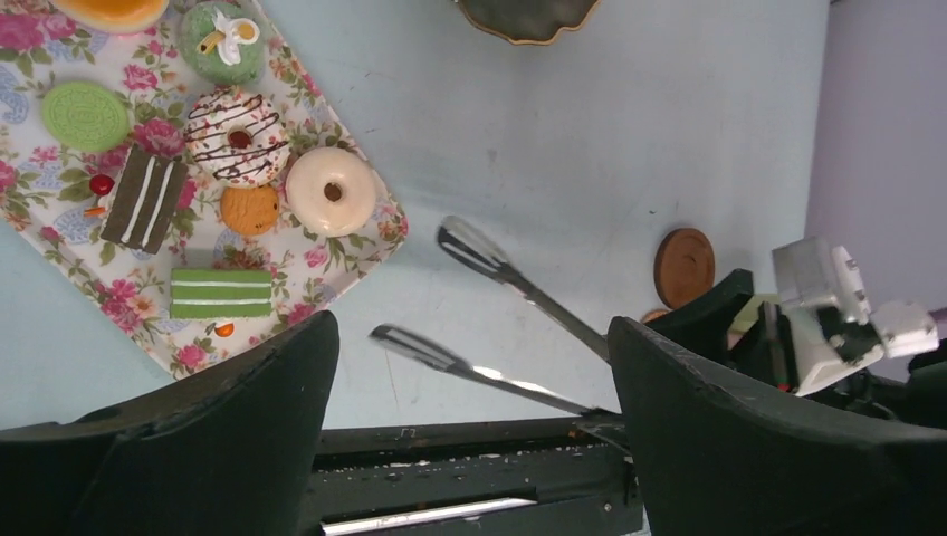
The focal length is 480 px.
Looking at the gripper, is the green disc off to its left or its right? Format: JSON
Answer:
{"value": "left"}
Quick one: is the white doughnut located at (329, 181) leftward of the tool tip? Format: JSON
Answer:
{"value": true}
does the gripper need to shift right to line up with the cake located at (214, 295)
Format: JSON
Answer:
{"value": false}
